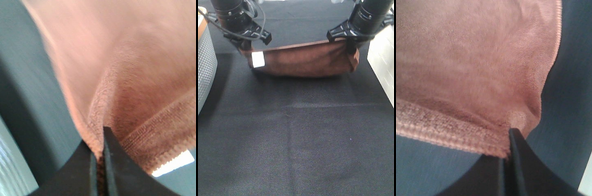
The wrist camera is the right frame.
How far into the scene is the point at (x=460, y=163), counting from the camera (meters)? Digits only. 0.282
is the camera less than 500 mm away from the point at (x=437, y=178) yes
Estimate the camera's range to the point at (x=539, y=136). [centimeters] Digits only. 28.0
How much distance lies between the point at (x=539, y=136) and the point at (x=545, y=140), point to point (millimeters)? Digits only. 9
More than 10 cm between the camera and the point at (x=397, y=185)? yes
